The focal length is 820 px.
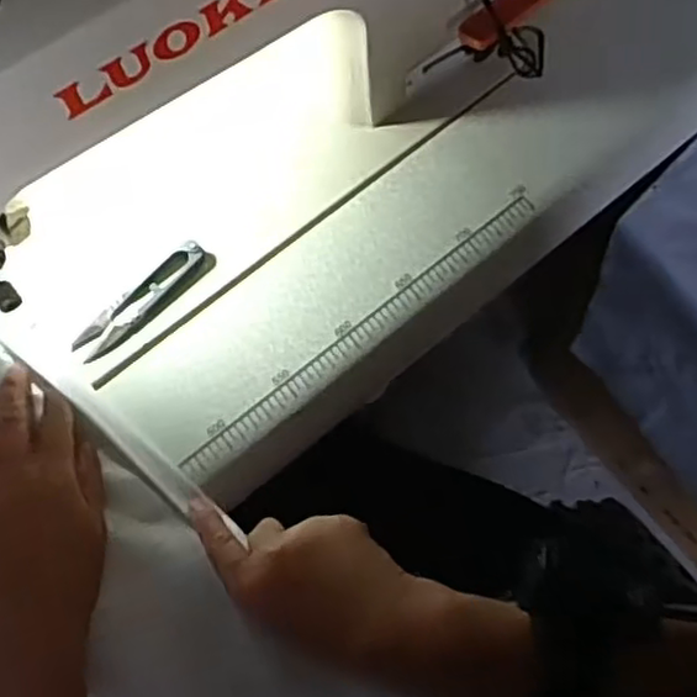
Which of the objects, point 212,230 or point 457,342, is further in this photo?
point 457,342

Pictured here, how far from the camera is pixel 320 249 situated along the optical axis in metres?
0.548

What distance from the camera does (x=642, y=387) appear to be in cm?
94.6

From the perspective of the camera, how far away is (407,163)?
56.2 cm

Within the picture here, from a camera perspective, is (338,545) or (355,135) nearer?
(338,545)

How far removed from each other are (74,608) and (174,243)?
24.1 centimetres

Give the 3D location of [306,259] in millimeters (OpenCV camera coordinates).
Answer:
(-28, -59, 547)

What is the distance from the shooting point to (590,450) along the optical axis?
51.50 inches

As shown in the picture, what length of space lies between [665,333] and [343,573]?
0.546 m

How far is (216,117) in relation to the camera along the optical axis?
54.5 centimetres

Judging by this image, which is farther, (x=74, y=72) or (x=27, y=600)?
(x=27, y=600)

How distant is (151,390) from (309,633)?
18.5cm

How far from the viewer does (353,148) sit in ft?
1.850

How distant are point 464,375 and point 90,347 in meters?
0.922

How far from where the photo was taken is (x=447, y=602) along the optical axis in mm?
419

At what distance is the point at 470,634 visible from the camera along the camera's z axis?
0.404 m

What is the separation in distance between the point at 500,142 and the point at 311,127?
133mm

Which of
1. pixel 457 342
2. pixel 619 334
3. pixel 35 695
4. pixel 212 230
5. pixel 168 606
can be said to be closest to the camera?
pixel 35 695

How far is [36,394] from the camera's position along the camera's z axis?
0.512m

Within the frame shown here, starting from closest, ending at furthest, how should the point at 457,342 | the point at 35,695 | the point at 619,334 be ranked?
the point at 35,695 < the point at 619,334 < the point at 457,342

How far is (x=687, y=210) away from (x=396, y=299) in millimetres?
384

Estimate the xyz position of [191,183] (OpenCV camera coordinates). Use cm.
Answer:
(-10.6, -11.2, 55.4)

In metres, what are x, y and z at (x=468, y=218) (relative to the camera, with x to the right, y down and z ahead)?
(0.081, -0.088, 0.552)
